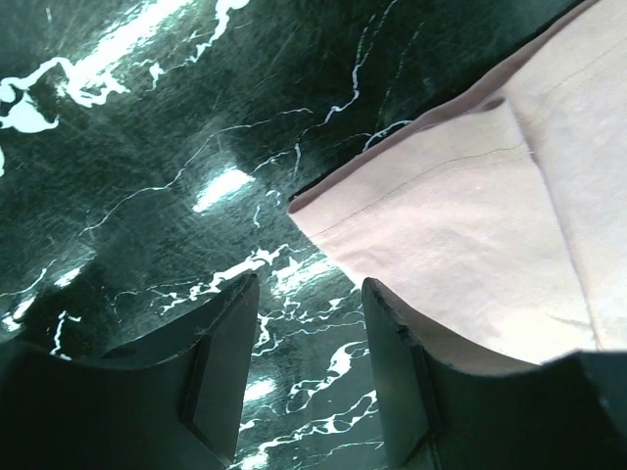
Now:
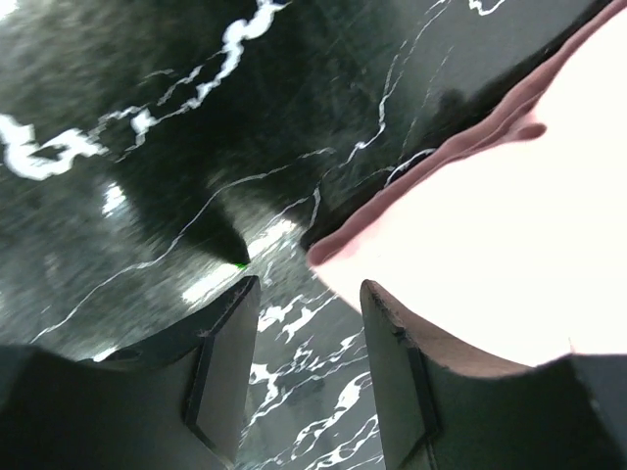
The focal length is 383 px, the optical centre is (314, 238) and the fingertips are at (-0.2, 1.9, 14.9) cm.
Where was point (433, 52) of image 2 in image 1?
[402, 27]
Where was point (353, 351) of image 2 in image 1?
[341, 314]
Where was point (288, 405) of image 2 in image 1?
[280, 353]
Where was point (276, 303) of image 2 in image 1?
[265, 246]
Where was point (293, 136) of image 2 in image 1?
[275, 94]
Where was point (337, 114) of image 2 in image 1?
[313, 77]
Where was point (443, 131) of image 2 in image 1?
[419, 105]
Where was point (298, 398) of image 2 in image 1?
[289, 348]
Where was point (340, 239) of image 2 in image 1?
[319, 194]
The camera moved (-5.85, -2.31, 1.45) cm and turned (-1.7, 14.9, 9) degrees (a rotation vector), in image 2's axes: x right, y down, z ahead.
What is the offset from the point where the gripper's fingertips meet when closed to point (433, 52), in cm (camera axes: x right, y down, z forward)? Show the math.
Same point in image 1: (402, 27)
Lens distortion: small
With the camera's turn undone = (402, 27) rotated by (1.7, -14.9, -9) degrees = (267, 12)
Shift in x = 267 - 433 = -166 px
Pixels from centre = 267 - 314 = -47 px
Depth = (focal length * move right - pixels from centre * move ahead) / shift = (383 * (-5.85) - (-47) * 1.45) / (-166) = (-2240.55 - (-68.15)) / (-166) = -2172.4 / (-166) = 13.1 cm
Right of the camera = (x - centre x) * depth / focal length = (433 - 314) * 13.1 / 383 = 4.1 cm
Down from the camera = (y - centre y) * depth / focal length = (52 - 238) * 13.1 / 383 = -6.4 cm
Offset = (right, down, depth) - fingertips = (4.1, -6.4, 13.1) - (-0.2, 1.9, 14.9) = (4.3, -8.3, -1.8) cm
Would closing now pinch that exact spot? no
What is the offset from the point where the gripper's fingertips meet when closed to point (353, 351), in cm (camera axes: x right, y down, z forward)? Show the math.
Same point in image 1: (341, 314)
Lens distortion: small
With the camera's turn undone = (341, 314) rotated by (1.7, -14.9, -9) degrees = (252, 306)
Shift in x = 252 - 353 = -101 px
Pixels from centre = 252 - 314 = -62 px
Depth = (focal length * move right - pixels from centre * move ahead) / shift = (383 * (-5.85) - (-62) * 1.45) / (-101) = (-2240.55 - (-89.9)) / (-101) = -2150.65 / (-101) = 21.3 cm
Right of the camera = (x - centre x) * depth / focal length = (353 - 314) * 21.3 / 383 = 2.2 cm
Down from the camera = (y - centre y) * depth / focal length = (351 - 238) * 21.3 / 383 = 6.3 cm
Offset = (right, down, depth) - fingertips = (2.2, 6.3, 21.3) - (-0.2, 1.9, 14.9) = (2.4, 4.4, 6.4) cm
Would closing now pinch that exact spot? no
